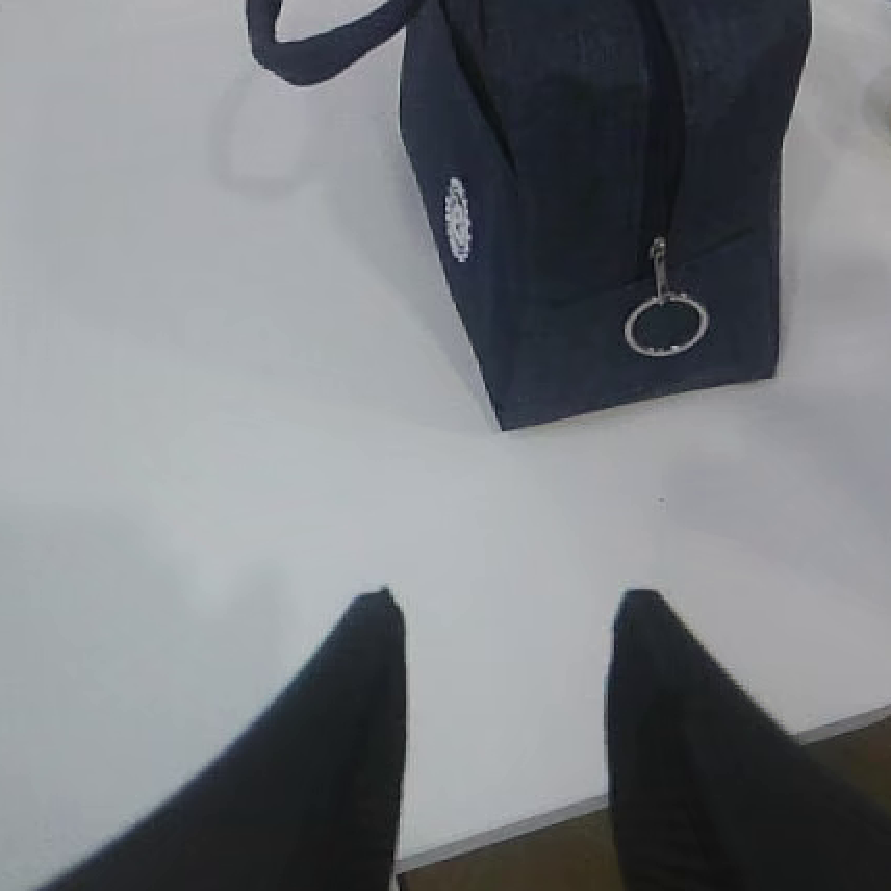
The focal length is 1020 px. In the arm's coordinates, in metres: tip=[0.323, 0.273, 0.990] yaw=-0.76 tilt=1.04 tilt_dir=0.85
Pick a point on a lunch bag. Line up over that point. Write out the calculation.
Lunch bag: pixel (600, 128)
Going straight down, the gripper lands: below the picture
Gap right in the picture ≈ 0.025 m
Gap up in the picture ≈ 0.209 m
Picture right, in the arm's axes = (cos(yaw), sin(yaw)) = (cos(-0.76), sin(-0.76)) = (0.725, -0.689)
Picture up, in the arm's axes = (-sin(yaw), cos(yaw)) = (0.689, 0.725)
Move = gap right × picture right + gap up × picture up = 0.025 × (0.725, -0.689) + 0.209 × (0.689, 0.725) = (0.162, 0.134) m
Goal = tip + move = (0.323, 0.273) + (0.162, 0.134) = (0.485, 0.407) m
Distance to move = √(0.162² + 0.134²) = 0.210 m
Lined up before moving (within 0.02 m)? 0.210 ≥ 0.02, so no
